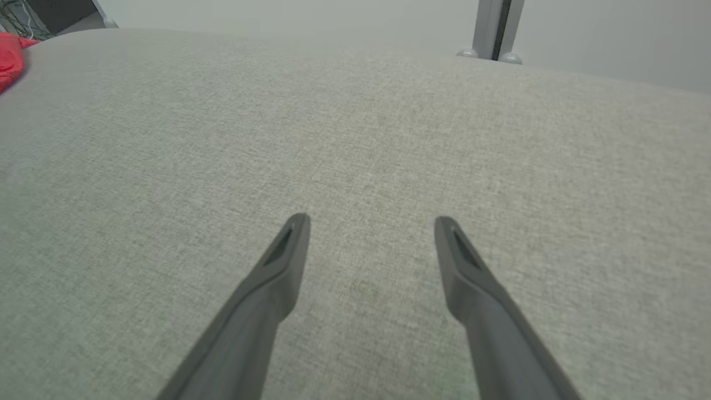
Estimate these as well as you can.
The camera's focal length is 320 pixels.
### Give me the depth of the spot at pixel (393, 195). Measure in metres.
Around 0.158m.

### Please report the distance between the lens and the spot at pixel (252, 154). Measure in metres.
Around 0.191m.

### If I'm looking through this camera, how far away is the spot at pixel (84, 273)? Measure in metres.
Around 0.150m.

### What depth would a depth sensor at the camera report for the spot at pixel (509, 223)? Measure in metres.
Around 0.139m.

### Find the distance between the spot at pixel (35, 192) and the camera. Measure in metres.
Around 0.194m.

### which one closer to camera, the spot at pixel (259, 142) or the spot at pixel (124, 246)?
The spot at pixel (124, 246).

